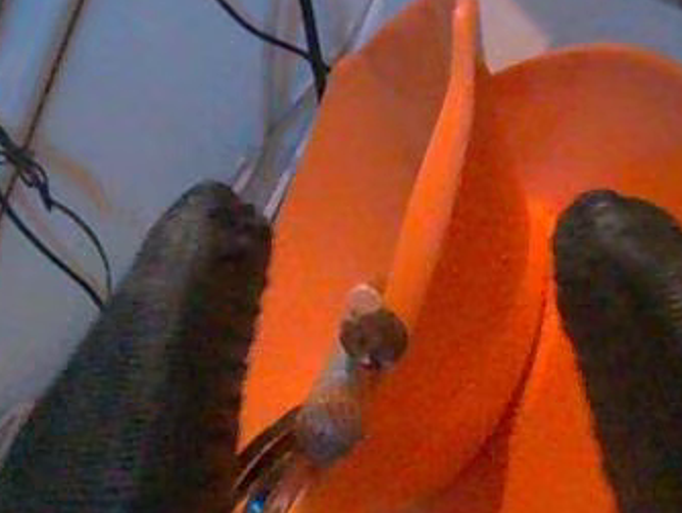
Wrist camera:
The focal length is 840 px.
- the point at (634, 495) camera distance: 8.6 cm
- the point at (213, 460) camera distance: 7.6 cm
- the point at (115, 150) camera distance: 52.0 cm
